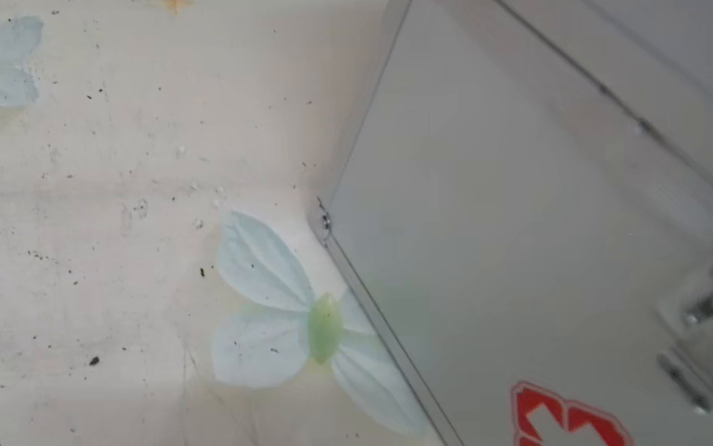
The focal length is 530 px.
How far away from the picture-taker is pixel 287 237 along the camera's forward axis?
0.803ft

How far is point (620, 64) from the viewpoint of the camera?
134mm

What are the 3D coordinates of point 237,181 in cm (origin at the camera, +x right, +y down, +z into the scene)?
(-5.9, -1.9, 25.7)

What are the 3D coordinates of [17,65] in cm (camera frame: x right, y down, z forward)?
(-18.7, -8.5, 26.3)

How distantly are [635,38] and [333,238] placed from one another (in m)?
0.134

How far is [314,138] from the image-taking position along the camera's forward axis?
11.53 inches

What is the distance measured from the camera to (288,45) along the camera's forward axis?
341mm

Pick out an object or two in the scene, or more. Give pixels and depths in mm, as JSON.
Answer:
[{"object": "closed silver metal case", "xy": [674, 273], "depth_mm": 132}]

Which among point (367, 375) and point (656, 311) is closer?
point (656, 311)

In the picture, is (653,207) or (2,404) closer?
(653,207)

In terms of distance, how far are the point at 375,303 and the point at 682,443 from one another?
4.25 inches

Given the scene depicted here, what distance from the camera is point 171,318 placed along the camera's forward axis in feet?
0.654

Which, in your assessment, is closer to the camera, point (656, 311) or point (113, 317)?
point (656, 311)

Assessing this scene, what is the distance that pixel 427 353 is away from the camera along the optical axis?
0.676 ft

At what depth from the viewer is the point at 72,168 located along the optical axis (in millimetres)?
230

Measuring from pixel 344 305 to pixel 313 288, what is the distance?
0.015 m

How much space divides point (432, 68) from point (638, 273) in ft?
0.245

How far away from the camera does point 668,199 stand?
0.131 meters
